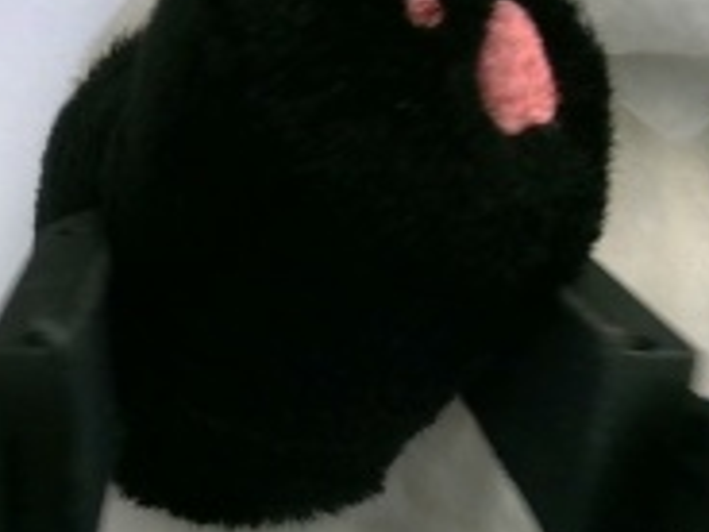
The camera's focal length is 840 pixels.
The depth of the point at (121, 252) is 8.4cm.
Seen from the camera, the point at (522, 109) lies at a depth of 7.7cm.
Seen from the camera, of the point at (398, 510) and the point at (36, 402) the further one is the point at (398, 510).
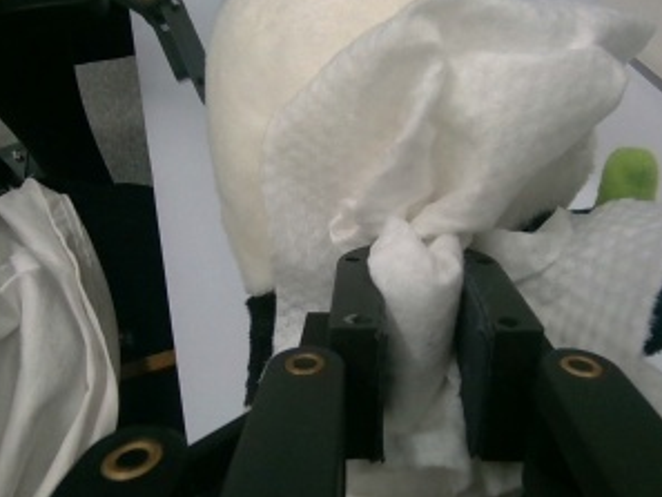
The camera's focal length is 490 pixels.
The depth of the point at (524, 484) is 7.2cm.
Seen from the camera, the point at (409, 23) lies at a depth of 8.5cm.
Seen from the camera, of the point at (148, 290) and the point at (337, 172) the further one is the point at (148, 290).
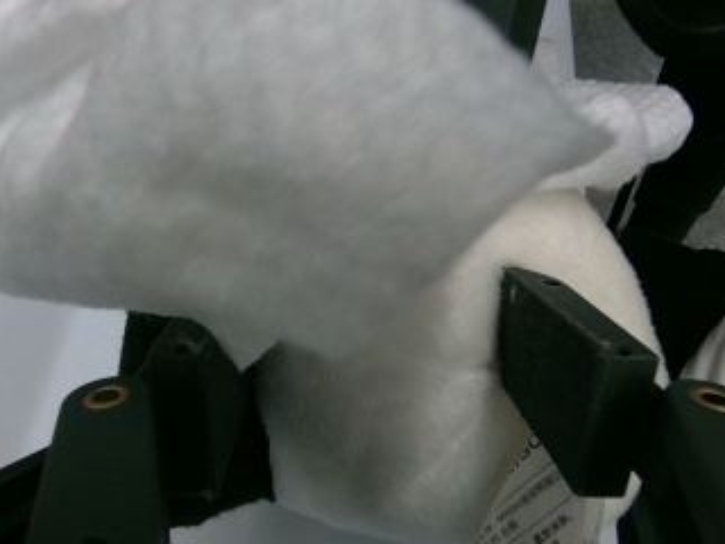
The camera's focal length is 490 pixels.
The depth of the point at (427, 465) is 11.1cm.
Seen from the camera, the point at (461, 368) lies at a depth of 9.8cm.
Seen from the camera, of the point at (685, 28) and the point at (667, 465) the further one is the point at (685, 28).
